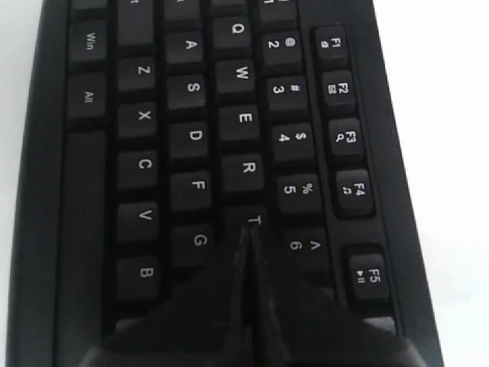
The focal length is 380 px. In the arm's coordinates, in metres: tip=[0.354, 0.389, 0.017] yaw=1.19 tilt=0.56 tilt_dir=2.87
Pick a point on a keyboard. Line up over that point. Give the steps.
Keyboard: at (192, 138)
Where the gripper would land: (249, 272)
Error right in the picture ~ -0.022 m
Error up in the picture ~ 0.047 m
Picture right, in the arm's axes = (cos(yaw), sin(yaw)) = (cos(1.19), sin(1.19)) = (0.372, 0.928)
Picture up, in the arm's axes = (-sin(yaw), cos(yaw)) = (-0.928, 0.372)
Move = error right * picture right + error up * picture up = -0.022 * (0.372, 0.928) + 0.047 * (-0.928, 0.372) = (-0.052, -0.003) m
New position = tip + move = (0.354, 0.389) + (-0.052, -0.003) = (0.302, 0.386) m
Distance to move = sqrt((-0.052)**2 + (-0.003)**2) = 0.052 m
Lined up already (within 0.02 m)? 0.052 >= 0.02, so no
